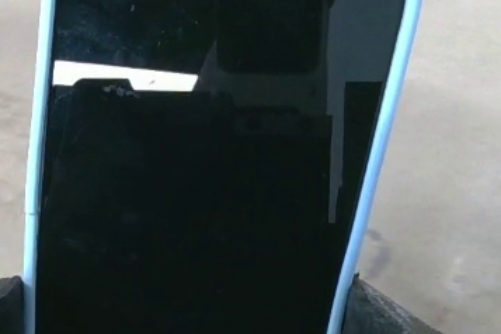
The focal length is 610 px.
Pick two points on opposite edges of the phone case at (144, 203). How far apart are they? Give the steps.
Real size ≈ 7.4 cm
Opposite edges: (27, 186), (362, 235)
Apparent size = √((362 − 27)² + (235 − 186)²) = 339 px
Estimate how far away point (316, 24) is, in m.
0.119
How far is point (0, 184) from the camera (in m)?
0.315
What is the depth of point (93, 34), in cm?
12.3
